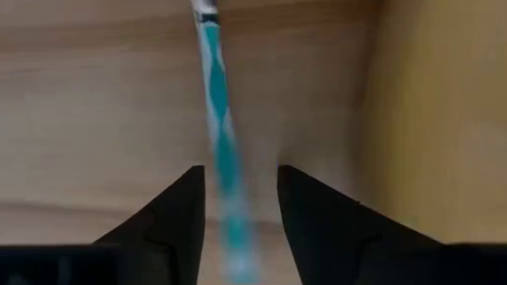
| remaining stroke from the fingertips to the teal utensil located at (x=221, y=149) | 0.01 m. |
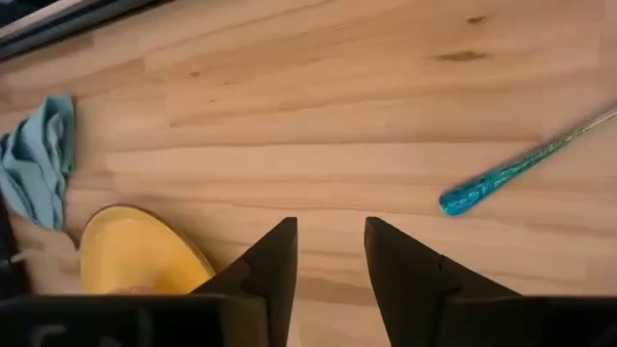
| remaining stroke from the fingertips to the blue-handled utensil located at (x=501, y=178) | 0.08 m. |
